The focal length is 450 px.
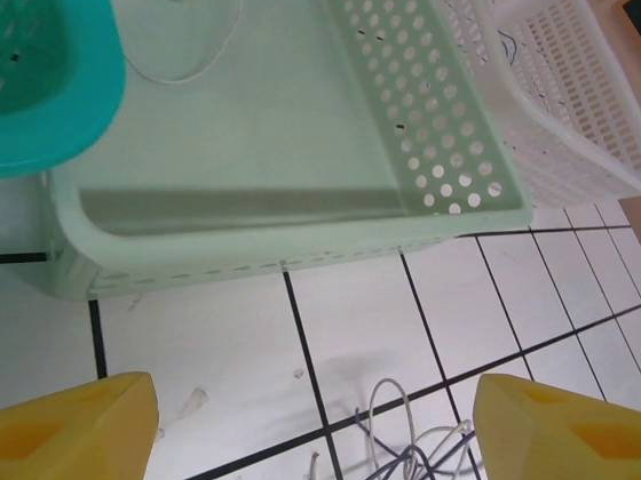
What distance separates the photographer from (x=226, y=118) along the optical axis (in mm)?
265

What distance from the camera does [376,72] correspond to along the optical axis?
346 millimetres

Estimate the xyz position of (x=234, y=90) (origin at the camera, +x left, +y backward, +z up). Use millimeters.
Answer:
(54, -278, 93)

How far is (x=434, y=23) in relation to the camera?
308 millimetres

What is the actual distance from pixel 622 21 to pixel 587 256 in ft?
1.396

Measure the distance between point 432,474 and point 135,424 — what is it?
0.706 feet

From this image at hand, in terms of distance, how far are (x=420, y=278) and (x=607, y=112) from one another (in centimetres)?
31.3

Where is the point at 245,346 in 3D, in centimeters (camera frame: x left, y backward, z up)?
(3.6, -21.9, -5.2)

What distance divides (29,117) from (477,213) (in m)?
0.201

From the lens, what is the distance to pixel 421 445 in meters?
0.260

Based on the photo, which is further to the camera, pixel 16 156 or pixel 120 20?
pixel 120 20

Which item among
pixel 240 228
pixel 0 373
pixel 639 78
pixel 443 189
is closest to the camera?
pixel 0 373

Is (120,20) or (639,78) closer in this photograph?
(120,20)

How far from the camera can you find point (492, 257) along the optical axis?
385 millimetres

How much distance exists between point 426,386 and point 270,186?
0.506 ft

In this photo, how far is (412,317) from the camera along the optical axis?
29.7cm

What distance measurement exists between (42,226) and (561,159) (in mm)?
341

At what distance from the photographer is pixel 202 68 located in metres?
0.269

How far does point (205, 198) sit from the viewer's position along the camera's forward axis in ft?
0.771

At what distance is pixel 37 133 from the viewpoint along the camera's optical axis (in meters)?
0.093

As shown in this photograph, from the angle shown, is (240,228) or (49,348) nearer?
(49,348)

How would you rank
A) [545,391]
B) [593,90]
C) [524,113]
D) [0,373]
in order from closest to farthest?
[545,391] < [0,373] < [524,113] < [593,90]

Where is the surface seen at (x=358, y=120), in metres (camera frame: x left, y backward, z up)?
(-0.029, -0.342, 0.091)
